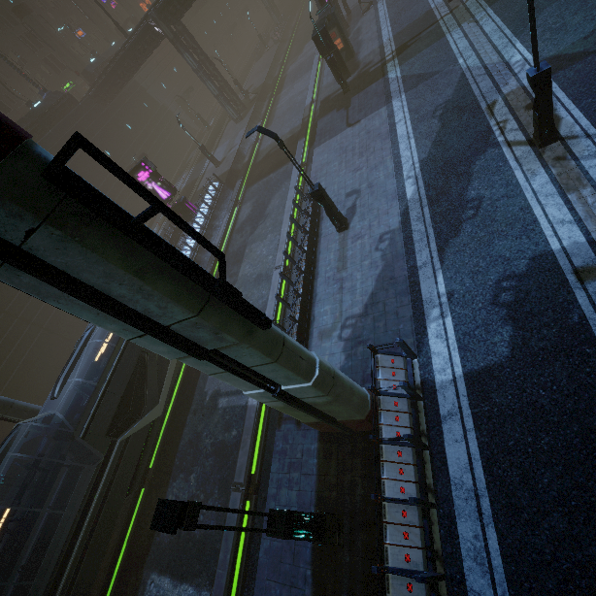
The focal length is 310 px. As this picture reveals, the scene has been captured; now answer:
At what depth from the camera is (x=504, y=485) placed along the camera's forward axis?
260 inches

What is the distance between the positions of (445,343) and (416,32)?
22.8 m

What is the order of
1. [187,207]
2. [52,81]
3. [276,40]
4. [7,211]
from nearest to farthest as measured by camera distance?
1. [7,211]
2. [187,207]
3. [52,81]
4. [276,40]

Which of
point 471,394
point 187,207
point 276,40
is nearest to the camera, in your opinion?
point 471,394

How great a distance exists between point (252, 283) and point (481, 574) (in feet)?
49.8

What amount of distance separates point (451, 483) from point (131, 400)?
12697mm

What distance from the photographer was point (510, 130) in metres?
11.6

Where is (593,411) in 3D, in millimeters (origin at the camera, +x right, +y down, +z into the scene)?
(6021, 2301, 6400)

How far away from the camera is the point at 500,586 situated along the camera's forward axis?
232 inches

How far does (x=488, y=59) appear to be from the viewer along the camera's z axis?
47.8 ft

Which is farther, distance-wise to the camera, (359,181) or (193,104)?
(193,104)

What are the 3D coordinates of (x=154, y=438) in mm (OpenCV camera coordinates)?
(-6676, 6535, 14466)

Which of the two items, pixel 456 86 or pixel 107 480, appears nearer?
pixel 107 480

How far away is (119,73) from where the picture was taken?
109 feet

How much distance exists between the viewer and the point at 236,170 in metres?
29.6

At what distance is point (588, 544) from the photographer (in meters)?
5.56

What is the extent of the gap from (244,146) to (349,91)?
13.5 meters

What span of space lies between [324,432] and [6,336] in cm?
2782

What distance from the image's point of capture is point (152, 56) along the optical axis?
4550 cm

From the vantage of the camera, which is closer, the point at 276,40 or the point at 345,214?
the point at 345,214

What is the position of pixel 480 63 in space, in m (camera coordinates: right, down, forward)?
(8.72, -11.24, 14.90)

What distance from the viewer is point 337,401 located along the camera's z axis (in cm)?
698

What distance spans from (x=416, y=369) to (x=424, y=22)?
80.0ft
